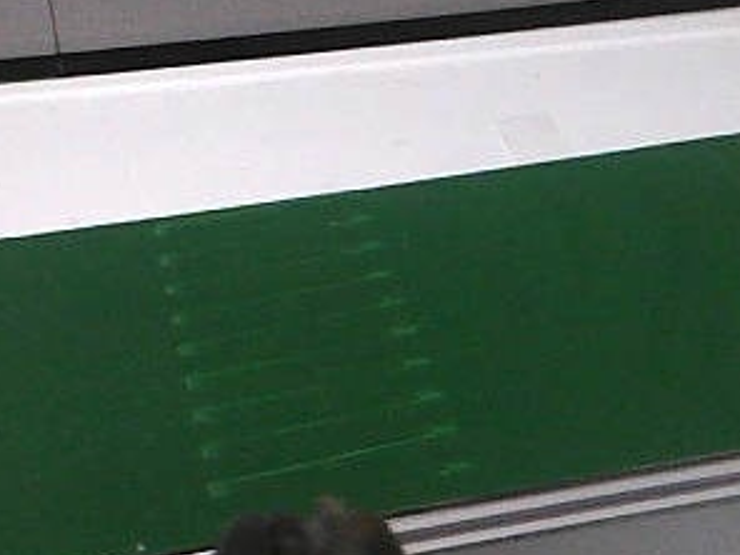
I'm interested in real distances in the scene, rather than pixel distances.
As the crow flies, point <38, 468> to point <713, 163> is 281 mm.
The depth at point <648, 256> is 448 mm.
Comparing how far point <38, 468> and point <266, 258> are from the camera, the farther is point <266, 258>.
